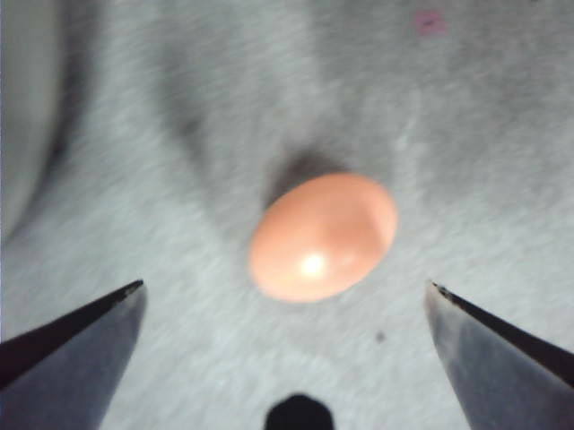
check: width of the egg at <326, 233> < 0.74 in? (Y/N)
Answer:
N.
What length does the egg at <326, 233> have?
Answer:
Roughly 2.3 in.
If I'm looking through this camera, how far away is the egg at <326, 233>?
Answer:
Roughly 5.5 in.
